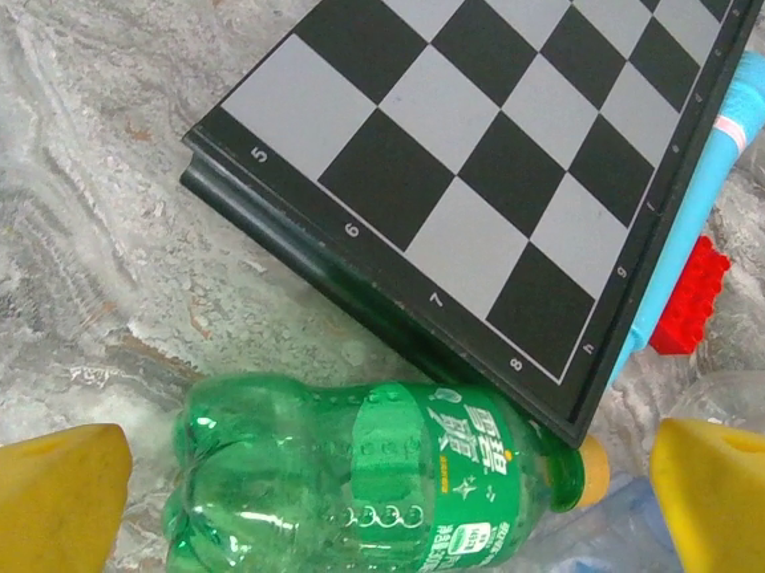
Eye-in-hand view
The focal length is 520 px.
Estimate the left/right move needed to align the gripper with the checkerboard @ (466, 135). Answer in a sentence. Centering the tool tip on the checkerboard calls for a sideways translation of 3.2 cm to the right.
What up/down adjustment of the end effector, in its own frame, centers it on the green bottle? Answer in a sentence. According to the wrist camera, the green bottle sits relative to the claw's center line at 4.8 cm down.
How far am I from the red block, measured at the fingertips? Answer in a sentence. The red block sits 22.6 cm from the gripper's fingertips.
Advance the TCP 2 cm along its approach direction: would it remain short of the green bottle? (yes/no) Yes
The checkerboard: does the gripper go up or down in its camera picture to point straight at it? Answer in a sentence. In my own camera frame, to point at the checkerboard I have to go up.
